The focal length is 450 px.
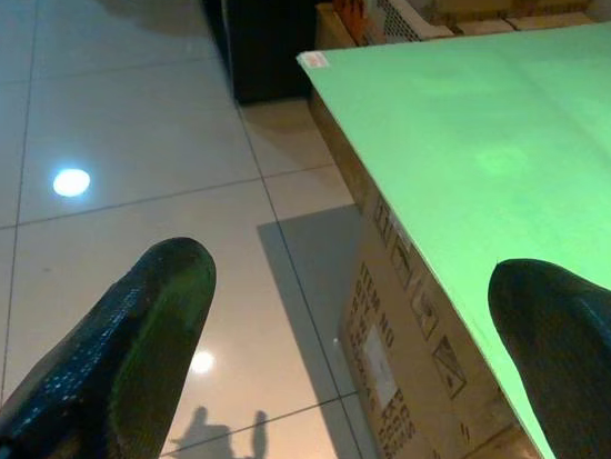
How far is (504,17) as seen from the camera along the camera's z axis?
73.0 cm

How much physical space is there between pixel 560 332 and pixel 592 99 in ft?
1.49

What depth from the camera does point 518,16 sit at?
29.00 inches

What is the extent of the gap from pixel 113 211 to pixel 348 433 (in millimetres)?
657

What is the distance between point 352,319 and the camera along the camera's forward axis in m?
0.73

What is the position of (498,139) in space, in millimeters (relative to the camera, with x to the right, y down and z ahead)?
(166, -77, 382)

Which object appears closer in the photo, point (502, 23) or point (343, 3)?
point (502, 23)

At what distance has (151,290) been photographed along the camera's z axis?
0.08 metres

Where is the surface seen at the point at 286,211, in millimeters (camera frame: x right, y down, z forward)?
(-43, -38, 1015)

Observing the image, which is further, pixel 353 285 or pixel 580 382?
pixel 353 285

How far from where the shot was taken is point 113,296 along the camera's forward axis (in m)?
0.07

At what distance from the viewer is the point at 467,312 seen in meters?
0.28

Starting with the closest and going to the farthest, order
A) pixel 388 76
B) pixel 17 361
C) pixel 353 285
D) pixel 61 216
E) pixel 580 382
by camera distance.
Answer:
1. pixel 580 382
2. pixel 388 76
3. pixel 353 285
4. pixel 17 361
5. pixel 61 216

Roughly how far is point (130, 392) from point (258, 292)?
84.3cm

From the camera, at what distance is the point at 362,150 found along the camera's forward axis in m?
0.36

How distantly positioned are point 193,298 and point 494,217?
0.941 feet

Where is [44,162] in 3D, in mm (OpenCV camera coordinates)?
(-599, -153, 1045)

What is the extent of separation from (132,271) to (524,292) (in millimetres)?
75

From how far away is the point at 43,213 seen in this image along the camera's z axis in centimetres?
96.5

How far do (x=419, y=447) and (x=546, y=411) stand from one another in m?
0.51

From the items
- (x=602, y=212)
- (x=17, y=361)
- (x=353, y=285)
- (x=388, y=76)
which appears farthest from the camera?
(x=17, y=361)

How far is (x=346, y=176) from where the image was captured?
1072 mm
